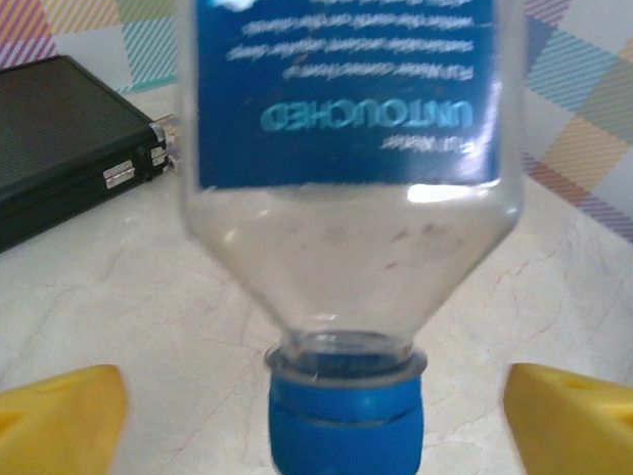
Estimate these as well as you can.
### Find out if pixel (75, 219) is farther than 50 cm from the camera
No.

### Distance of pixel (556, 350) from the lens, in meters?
About 0.41 m.

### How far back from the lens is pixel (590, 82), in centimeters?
About 56 cm.

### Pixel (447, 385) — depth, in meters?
About 0.36 m.

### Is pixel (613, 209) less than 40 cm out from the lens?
No.

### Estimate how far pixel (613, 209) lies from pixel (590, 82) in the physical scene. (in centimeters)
About 19 cm.

